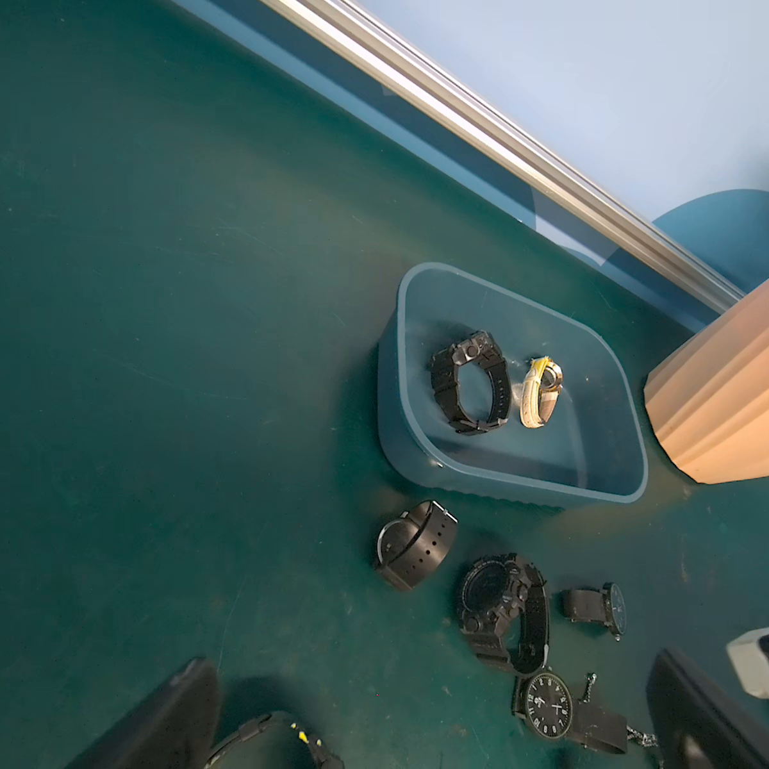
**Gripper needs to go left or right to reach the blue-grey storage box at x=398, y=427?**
Left

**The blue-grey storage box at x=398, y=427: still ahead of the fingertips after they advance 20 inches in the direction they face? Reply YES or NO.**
NO

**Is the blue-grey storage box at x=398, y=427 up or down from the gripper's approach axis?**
Down

